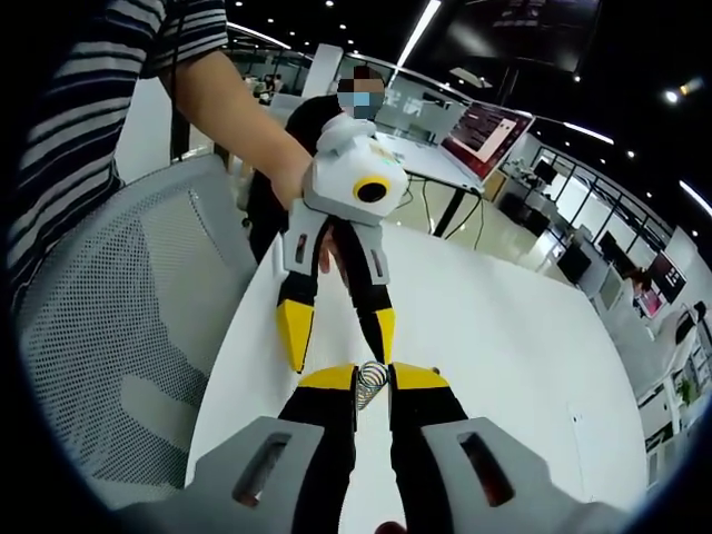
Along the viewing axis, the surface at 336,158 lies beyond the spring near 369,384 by 2 inches.
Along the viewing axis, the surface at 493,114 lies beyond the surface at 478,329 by 6 inches.
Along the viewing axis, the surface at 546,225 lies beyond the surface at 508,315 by 136 inches.
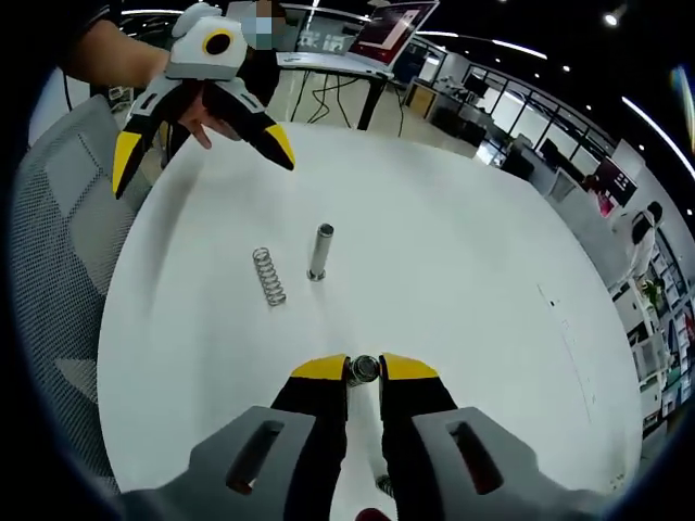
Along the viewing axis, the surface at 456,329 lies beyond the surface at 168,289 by 2 inches.
